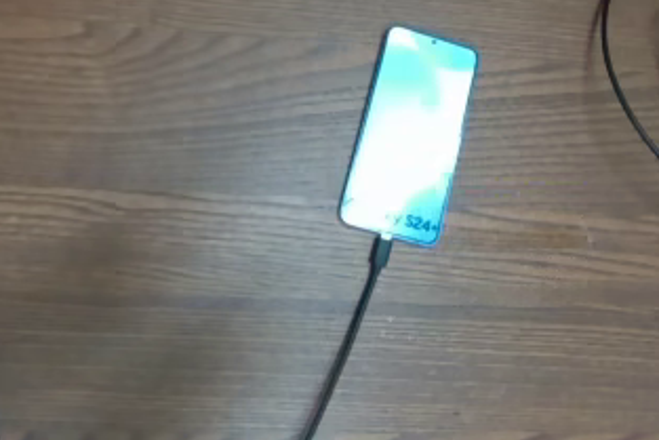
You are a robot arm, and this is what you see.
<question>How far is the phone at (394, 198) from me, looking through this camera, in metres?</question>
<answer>0.504 m from the camera.</answer>
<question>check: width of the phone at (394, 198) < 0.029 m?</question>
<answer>no</answer>
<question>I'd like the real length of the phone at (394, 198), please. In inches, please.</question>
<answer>6.1 in.</answer>
